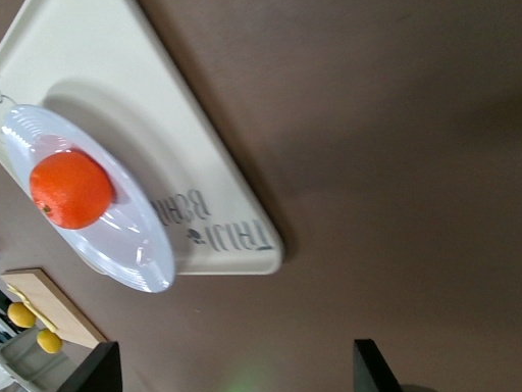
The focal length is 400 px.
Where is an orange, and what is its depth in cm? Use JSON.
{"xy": [72, 192], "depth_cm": 35.3}
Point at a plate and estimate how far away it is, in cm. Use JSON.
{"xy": [124, 245], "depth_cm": 44.1}
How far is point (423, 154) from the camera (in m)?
0.207
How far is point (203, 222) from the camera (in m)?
0.355
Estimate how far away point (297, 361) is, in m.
0.430
